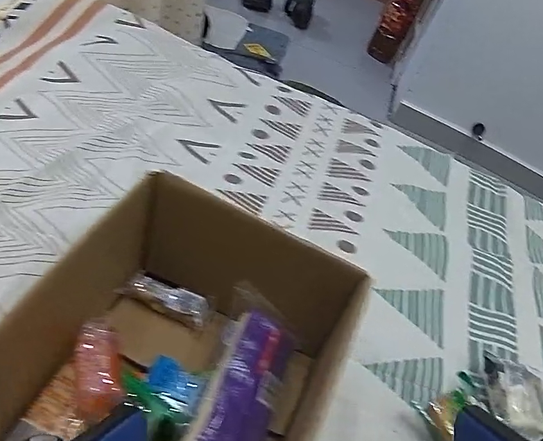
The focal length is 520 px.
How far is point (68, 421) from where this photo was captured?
0.823 feet

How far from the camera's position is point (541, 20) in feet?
4.293

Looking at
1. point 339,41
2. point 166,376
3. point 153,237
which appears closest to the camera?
point 166,376

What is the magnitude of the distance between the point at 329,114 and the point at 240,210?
1.134 feet

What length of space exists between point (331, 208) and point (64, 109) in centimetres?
29.6

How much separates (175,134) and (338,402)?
1.050 ft

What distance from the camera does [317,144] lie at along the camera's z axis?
576mm

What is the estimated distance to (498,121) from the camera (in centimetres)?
155.5

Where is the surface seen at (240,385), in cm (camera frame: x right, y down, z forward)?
(-1.8, 9.2, 28.0)

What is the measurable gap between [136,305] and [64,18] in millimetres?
460

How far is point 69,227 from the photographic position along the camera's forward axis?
391 millimetres

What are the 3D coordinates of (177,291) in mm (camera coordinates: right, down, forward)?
(-64, 47, 344)

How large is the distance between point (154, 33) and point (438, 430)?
0.578 meters

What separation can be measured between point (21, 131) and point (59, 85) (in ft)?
0.306

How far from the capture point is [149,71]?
59.0cm

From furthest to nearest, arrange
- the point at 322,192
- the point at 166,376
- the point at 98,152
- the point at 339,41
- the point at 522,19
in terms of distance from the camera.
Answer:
the point at 339,41
the point at 522,19
the point at 322,192
the point at 98,152
the point at 166,376

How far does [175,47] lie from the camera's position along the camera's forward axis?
0.631 metres

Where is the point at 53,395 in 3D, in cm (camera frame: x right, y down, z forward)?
(-12.4, 9.5, 26.1)

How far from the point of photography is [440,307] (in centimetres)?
45.1

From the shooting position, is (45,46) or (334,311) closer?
(334,311)

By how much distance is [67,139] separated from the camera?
0.474 m

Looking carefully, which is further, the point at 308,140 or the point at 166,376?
the point at 308,140
